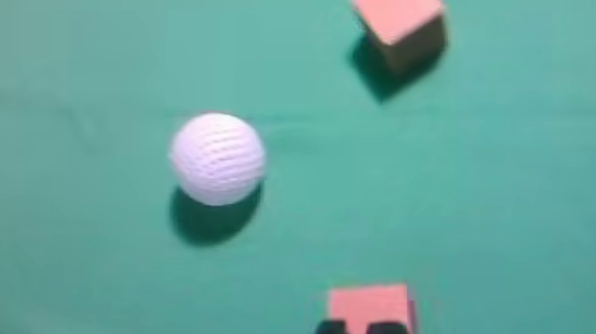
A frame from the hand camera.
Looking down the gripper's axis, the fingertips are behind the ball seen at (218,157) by 0.19 m.
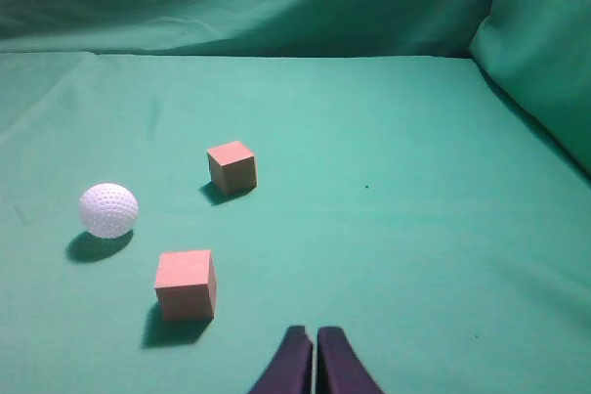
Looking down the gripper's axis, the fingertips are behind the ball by 0.21 m.
